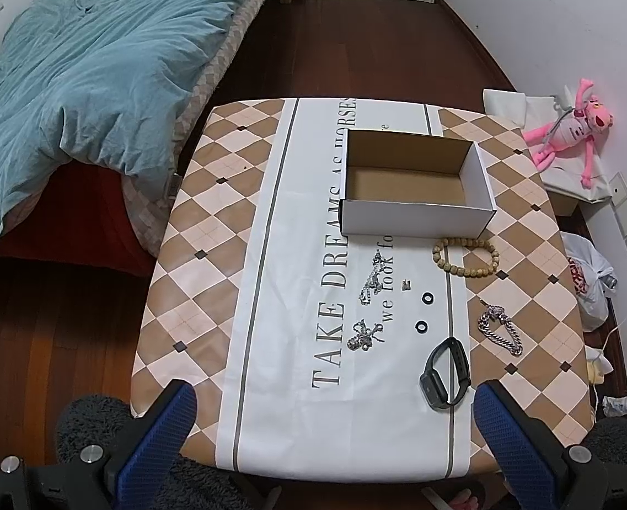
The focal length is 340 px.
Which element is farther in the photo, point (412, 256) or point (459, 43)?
point (459, 43)

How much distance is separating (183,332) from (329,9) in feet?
7.290

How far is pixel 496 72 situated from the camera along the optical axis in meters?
1.302

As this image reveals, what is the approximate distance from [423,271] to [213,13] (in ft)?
2.464

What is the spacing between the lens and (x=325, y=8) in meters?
1.798

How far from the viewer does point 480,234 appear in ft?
1.279

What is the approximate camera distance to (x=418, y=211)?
0.362m

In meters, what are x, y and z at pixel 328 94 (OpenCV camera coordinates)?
(0.055, -0.655, 1.273)

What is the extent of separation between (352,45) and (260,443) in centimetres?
175.6

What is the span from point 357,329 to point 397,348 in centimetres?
4.8

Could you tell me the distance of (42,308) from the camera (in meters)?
0.864

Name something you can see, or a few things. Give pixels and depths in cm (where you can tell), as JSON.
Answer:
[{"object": "table", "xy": [198, 262], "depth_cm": 41.0}, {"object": "silver chain bracelet", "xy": [500, 329]}, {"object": "blue duvet", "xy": [71, 91], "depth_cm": 38.6}, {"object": "empty white cardboard box", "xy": [413, 185], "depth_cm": 45.0}, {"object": "wooden bead bracelet", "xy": [466, 256]}, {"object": "black smart band", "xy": [446, 372]}]

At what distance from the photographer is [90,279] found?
90.7 centimetres

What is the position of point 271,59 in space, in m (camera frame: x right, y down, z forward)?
(-0.214, -0.956, 1.448)

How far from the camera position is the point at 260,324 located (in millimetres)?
368

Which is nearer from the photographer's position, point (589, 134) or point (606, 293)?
point (606, 293)

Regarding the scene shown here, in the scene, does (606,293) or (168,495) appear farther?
(606,293)

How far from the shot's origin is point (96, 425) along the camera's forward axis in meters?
0.269
